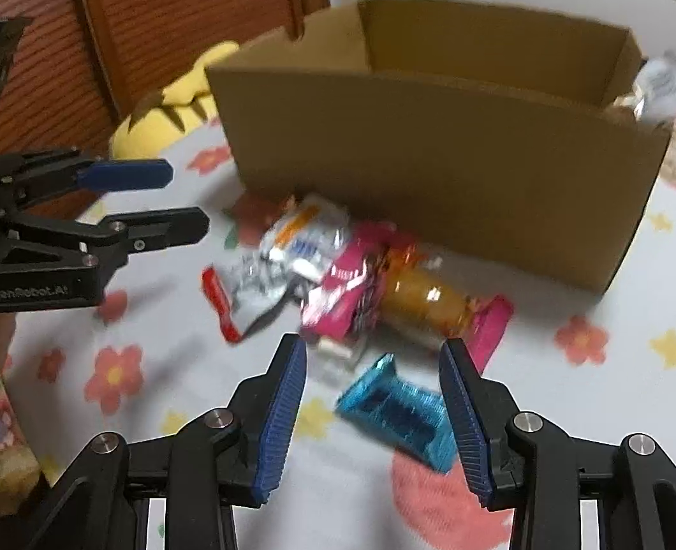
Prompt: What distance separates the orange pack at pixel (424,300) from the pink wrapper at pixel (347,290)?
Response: approx 5.3 centimetres

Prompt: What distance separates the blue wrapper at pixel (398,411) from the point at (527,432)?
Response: approx 11.7 centimetres

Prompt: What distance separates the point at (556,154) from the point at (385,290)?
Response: approx 11.1 centimetres

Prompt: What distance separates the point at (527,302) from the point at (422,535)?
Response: approx 14.9 centimetres

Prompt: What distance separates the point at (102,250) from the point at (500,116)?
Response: approx 18.9 centimetres

